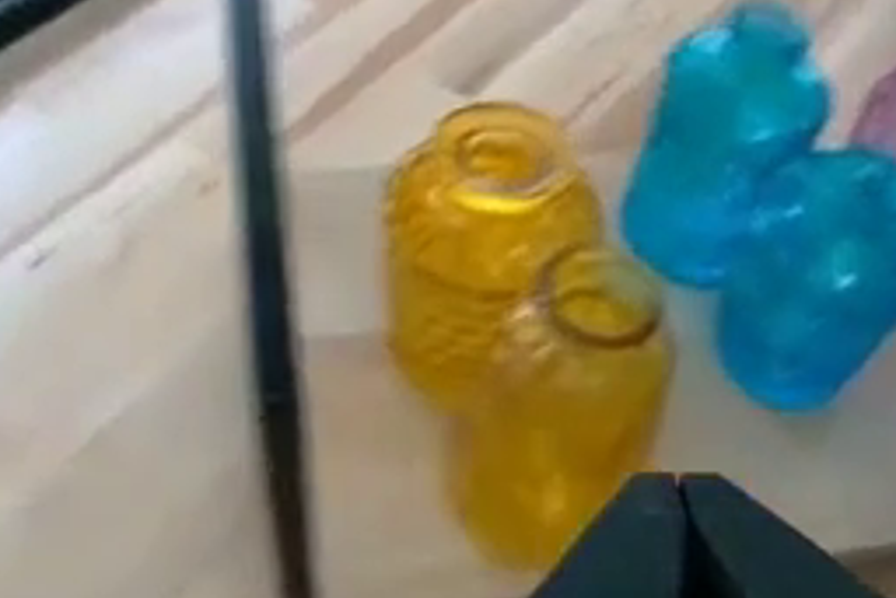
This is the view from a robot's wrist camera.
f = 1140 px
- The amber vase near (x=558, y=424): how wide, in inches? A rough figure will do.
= 2
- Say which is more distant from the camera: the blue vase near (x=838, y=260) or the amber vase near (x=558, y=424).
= blue vase
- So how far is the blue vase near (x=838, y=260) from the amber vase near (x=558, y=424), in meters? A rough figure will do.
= 0.12
